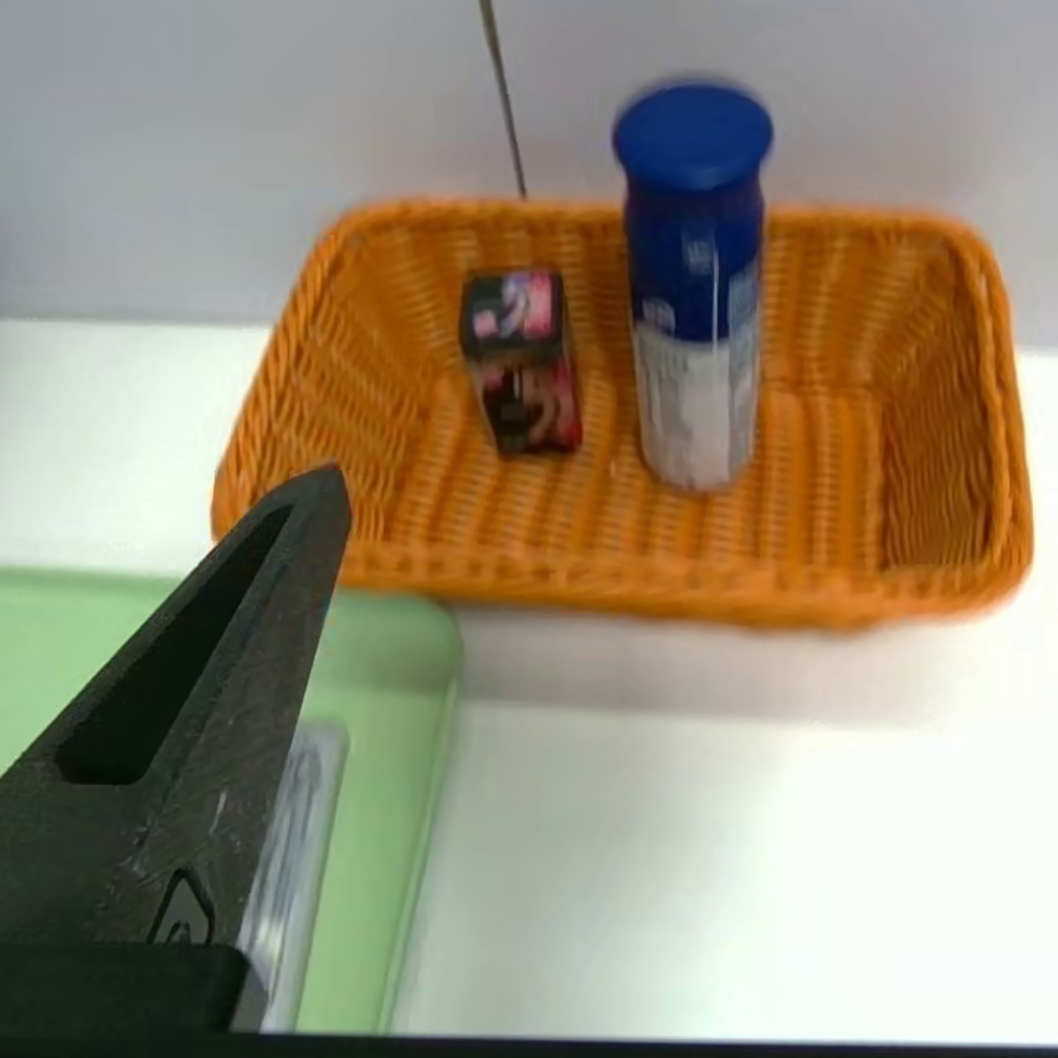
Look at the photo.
[INFO] object length the small dark box at <517, 350>: 0.080 m.
[INFO] the small dark box at <517, 350> span across: 0.041 m.
[INFO] width (the blue-capped white bottle at <694, 134>): 0.044 m.
[INFO] distance camera to the blue-capped white bottle at <694, 134>: 0.293 m.
